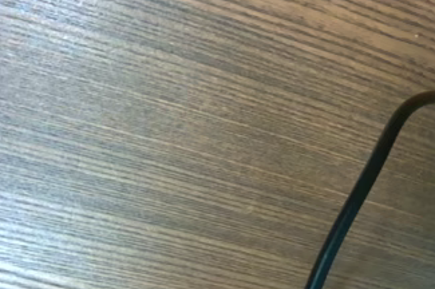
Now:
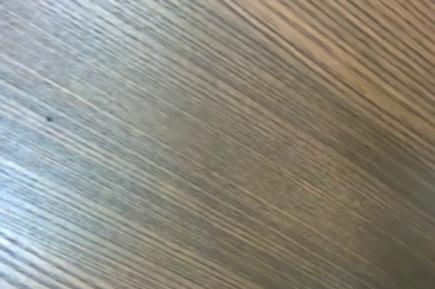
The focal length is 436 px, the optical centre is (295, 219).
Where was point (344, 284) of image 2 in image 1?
[246, 201]
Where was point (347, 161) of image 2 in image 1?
[197, 64]
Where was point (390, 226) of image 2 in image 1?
[271, 124]
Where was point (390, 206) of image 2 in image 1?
[263, 102]
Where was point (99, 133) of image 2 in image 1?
out of view
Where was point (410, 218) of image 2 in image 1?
[290, 109]
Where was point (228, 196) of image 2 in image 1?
[89, 138]
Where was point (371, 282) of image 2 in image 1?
[275, 192]
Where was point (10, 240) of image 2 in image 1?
out of view
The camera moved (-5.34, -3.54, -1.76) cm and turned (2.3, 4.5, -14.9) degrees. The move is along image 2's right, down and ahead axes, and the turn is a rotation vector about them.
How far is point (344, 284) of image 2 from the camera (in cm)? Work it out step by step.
In image 1: (246, 201)
Lens distortion: small
With the camera's turn undone = (246, 201) rotated by (-2.3, -4.5, 14.9) degrees = (216, 202)
Parallax in x = 216 - 344 = -128 px
Pixels from centre = 216 - 295 = -79 px
Depth = (focal length * move right - pixels from centre * move ahead) / parallax = (436 * (-5.34) - (-79) * (-1.76)) / (-128) = (-2328.24 - 139.04) / (-128) = -2467.28 / (-128) = 19.3 cm
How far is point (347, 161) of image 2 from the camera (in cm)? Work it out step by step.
In image 1: (197, 64)
Lens distortion: small
With the camera's turn undone = (197, 64) rotated by (-2.3, -4.5, 14.9) degrees = (204, 56)
Parallax in x = 204 - 347 = -143 px
Pixels from centre = 204 - 295 = -91 px
Depth = (focal length * move right - pixels from centre * move ahead) / parallax = (436 * (-5.34) - (-91) * (-1.76)) / (-143) = (-2328.24 - 160.16) / (-143) = -2488.4 / (-143) = 17.4 cm
